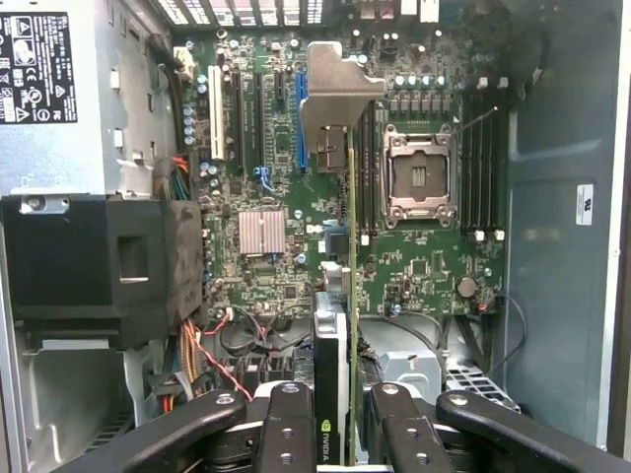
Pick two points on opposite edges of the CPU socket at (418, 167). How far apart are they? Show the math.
Physical size ≈ 8.4 cm
Opposite edges: (417, 134), (420, 219)
Apparent size = sqrt((420 - 417)^2 + (219 - 134)^2) = 85 px
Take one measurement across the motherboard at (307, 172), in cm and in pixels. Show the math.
Physical size ≈ 30.7 cm
Opposite edges: (194, 179), (503, 162)
Apparent size = sqrt((503 - 194)^2 + (179 - 162)^2) = 309 px
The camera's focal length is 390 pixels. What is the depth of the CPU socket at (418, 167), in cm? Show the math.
Distance from the camera = focal length * physical size / apparent size = 390 * 8.4 / 85 = 38.5 cm
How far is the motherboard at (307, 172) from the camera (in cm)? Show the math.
Distance from the camera = focal length * physical size / apparent size = 390 * 30.7 / 309 = 38.7 cm
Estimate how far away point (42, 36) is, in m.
0.228
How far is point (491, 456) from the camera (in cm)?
9.1
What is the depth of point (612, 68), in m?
0.252
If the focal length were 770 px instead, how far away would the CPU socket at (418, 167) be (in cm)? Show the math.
Distance from the camera = focal length * physical size / apparent size = 770 * 8.4 / 85 = 76.1 cm
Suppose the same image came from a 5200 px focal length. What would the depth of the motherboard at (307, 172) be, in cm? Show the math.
Distance from the camera = focal length * physical size / apparent size = 5200 * 30.7 / 309 = 516.6 cm
